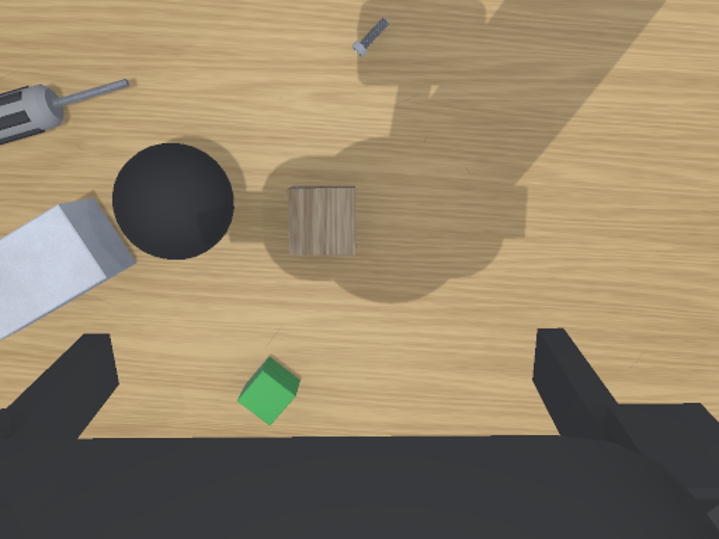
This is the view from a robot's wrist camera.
11 centimeters forward along the gripper axis — would that still leave it short of the bolt?
[a] No
[b] Yes
b
How far must the jaws travel forward to reach the level of the block at (x=322, y=221)?
[a] 6.9 centimeters
[b] 15.2 centimeters
[c] 3.2 centimeters
b
How far do I need to slide sideways to line up with the screwdriver?
[a] 14.9 centimeters to the right
[b] 14.9 centimeters to the left
b
